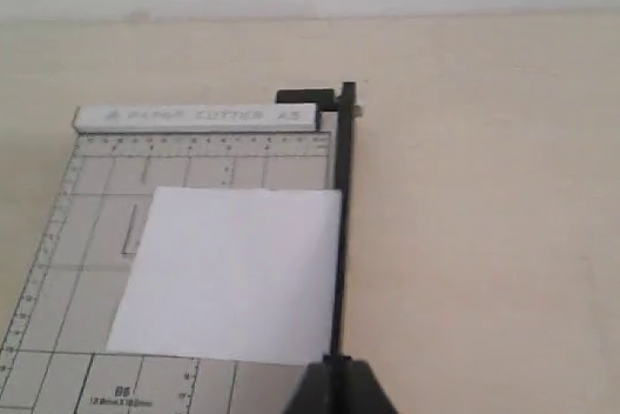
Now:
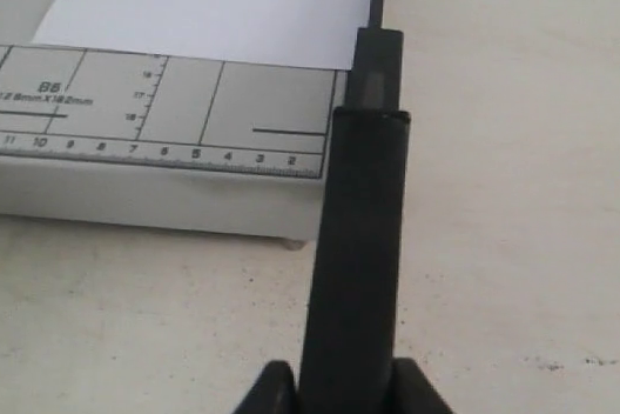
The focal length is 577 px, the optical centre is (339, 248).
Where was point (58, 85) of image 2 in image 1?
[127, 389]
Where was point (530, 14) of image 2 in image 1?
[462, 259]
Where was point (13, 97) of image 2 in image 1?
[99, 401]
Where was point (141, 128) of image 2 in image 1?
out of view
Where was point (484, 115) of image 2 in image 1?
[425, 359]
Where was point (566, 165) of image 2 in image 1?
[483, 404]
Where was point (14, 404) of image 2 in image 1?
out of view
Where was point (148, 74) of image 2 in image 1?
[187, 376]
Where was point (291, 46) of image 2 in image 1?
[282, 344]
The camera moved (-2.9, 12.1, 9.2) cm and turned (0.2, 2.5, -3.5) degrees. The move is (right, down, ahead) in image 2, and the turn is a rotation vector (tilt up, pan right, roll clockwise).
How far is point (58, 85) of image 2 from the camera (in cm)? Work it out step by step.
In image 1: (127, 389)
Lens distortion: small
With the camera's turn undone = (127, 389) rotated by (-0.2, -2.5, 3.5) degrees = (89, 379)
Parallax in y = 379 − 85 = 294 px
Pixels from centre = 379 − 248 = 131 px
Depth = (focal length × move down − pixels from centre × move ahead) / parallax = (577 × 12.1 − 131 × 9.2) / 294 = (6981.7 − 1205.2) / 294 = 5776.5 / 294 = 19.6 cm
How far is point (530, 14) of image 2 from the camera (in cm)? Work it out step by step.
In image 1: (462, 259)
Lens distortion: small
With the camera's turn undone = (462, 259) rotated by (-0.2, -2.5, 3.5) degrees = (435, 268)
Parallax in y = 268 − 14 = 254 px
Pixels from centre = 268 − 248 = 20 px
Depth = (focal length × move down − pixels from centre × move ahead) / parallax = (577 × 12.1 − 20 × 9.2) / 254 = (6981.7 − 184) / 254 = 6797.7 / 254 = 26.8 cm
